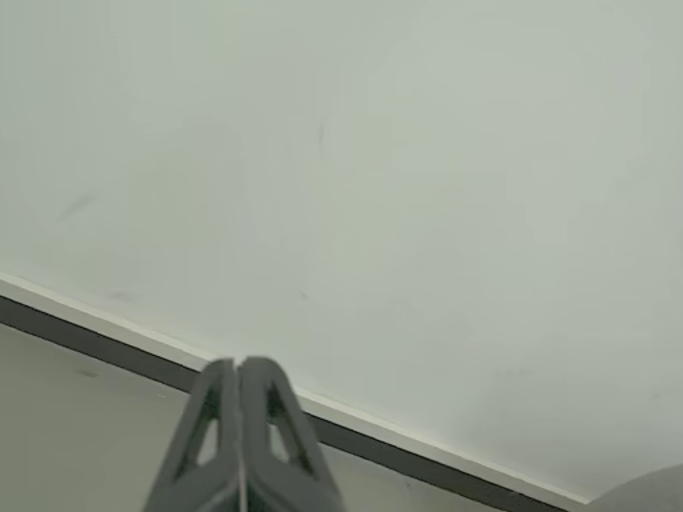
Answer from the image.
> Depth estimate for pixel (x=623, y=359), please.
Pixel (x=623, y=359) is at a depth of 0.864 m.
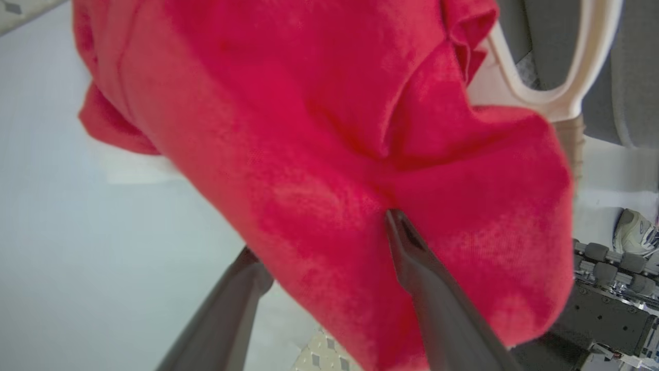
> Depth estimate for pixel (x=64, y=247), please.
Pixel (x=64, y=247) is at a depth of 0.126 m.
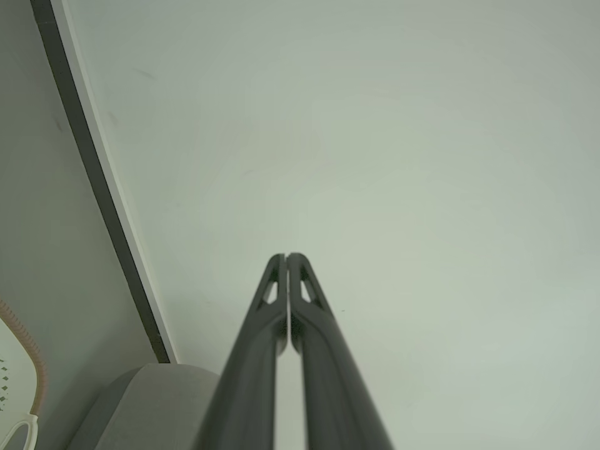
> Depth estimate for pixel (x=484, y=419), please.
Pixel (x=484, y=419) is at a depth of 1.059 m.
